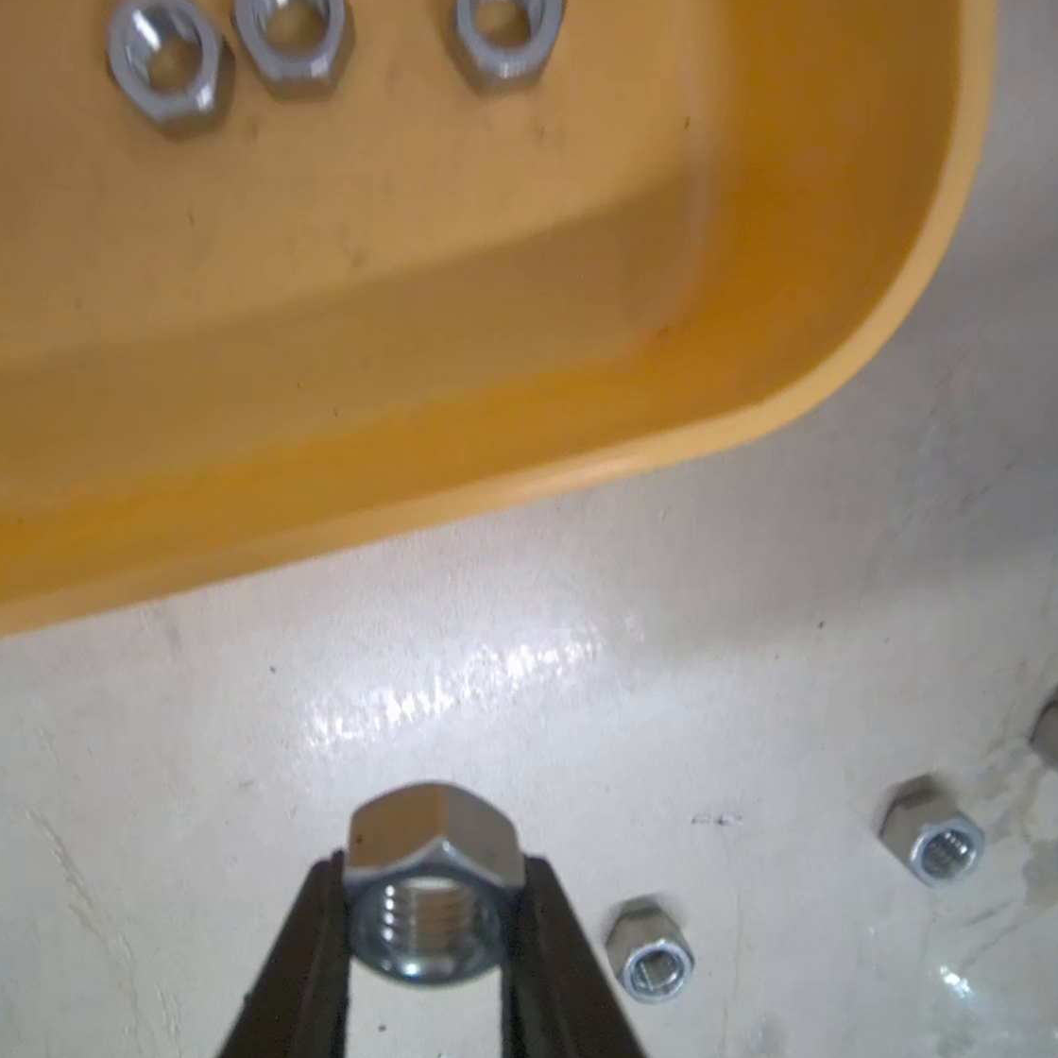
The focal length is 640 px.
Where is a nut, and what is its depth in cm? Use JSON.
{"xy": [435, 863], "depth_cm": 8.3}
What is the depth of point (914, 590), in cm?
18.7
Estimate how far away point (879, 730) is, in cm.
19.8
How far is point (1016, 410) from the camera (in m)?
0.17
